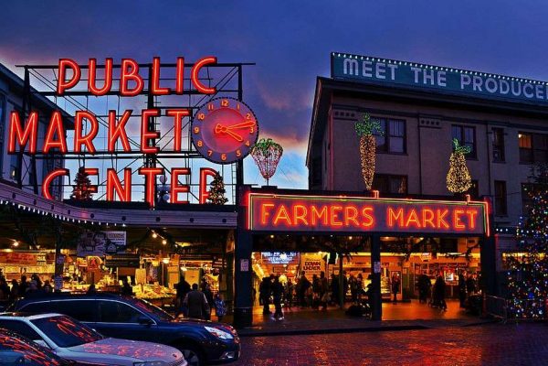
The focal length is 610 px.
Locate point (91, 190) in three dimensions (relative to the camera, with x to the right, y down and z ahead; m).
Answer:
(-9.74, 0.42, 32.78)

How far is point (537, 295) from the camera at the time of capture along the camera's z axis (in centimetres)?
2506

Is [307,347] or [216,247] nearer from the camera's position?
[307,347]

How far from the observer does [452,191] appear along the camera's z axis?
29.9 m

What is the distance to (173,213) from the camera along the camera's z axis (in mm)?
24078

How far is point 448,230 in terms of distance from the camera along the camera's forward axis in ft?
89.9

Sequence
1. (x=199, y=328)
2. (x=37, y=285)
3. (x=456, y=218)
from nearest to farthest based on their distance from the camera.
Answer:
(x=199, y=328), (x=37, y=285), (x=456, y=218)

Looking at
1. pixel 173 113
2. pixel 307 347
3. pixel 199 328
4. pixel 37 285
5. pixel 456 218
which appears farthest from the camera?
pixel 173 113

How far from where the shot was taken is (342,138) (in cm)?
3027

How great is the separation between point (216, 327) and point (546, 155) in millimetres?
26632

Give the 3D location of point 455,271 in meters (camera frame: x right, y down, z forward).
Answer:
(10.92, 5.31, 36.91)

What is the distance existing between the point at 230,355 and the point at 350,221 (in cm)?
1383

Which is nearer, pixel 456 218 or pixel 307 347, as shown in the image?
pixel 307 347

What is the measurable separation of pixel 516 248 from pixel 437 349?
13014 millimetres

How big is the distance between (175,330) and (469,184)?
20.7 m

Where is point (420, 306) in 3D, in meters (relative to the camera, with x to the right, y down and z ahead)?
(7.65, 6.46, 31.98)

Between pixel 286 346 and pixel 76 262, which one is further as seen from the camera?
pixel 76 262

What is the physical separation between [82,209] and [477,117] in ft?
69.3

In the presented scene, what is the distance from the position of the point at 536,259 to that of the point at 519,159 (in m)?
9.40

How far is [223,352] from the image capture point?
42.5 feet

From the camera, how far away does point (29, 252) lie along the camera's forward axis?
28.8m

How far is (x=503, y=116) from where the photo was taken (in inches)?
1302

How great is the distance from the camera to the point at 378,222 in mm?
26438
